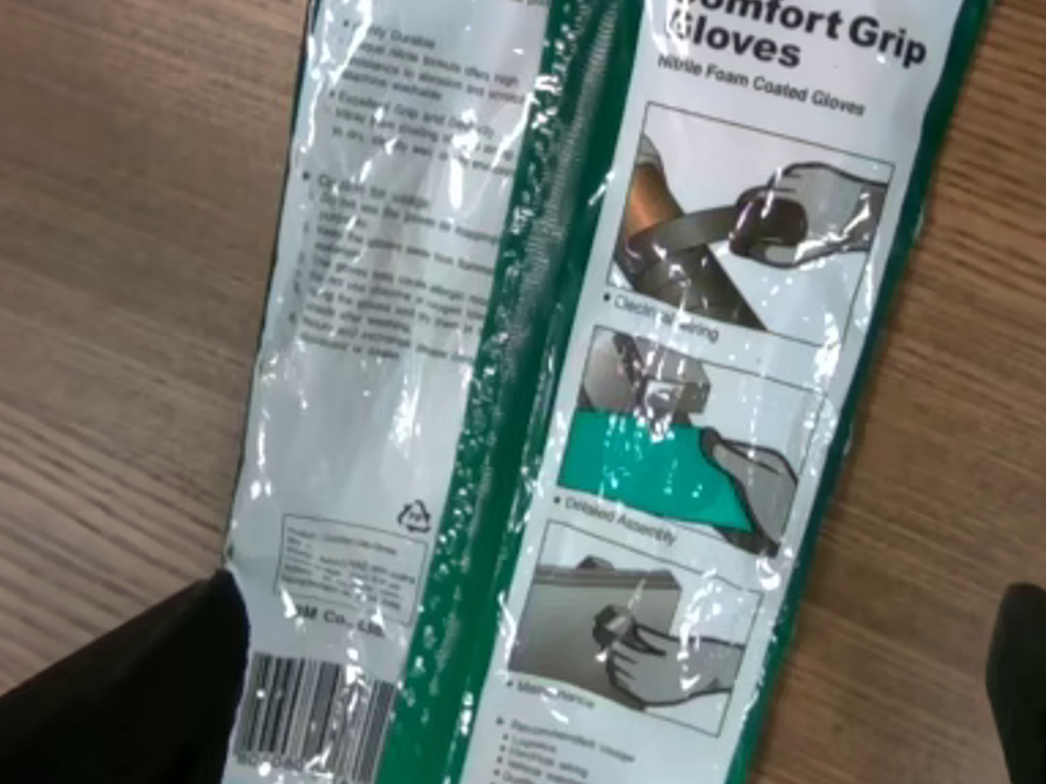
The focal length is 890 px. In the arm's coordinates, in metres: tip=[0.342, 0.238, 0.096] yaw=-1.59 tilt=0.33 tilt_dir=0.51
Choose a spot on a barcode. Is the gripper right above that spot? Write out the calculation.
Barcode: pixel (312, 717)
Going straight down, the gripper lands at: (694, 403)
Offset right in the picture ≈ -0.091 m
Offset up in the picture ≈ -0.085 m
Picture right, in the arm's axes = (cos(yaw), sin(yaw)) = (cos(-1.59), sin(-1.59)) = (-0.019, -1.000)
Picture up, in the arm's axes = (-sin(yaw), cos(yaw)) = (1.000, -0.019)
Move = offset right * picture right + offset up * picture up = -0.091 * (-0.019, -1.000) + (-0.085) * (1.000, -0.019) = (-0.083, 0.093) m
Target = tip + move = (0.342, 0.238) + (-0.083, 0.093) = (0.259, 0.331) m
Length of the move = sqrt((-0.083)^2 + 0.093^2) = 0.125 m
Lined up (within 0.02 m)? 0.125 >= 0.02, so no
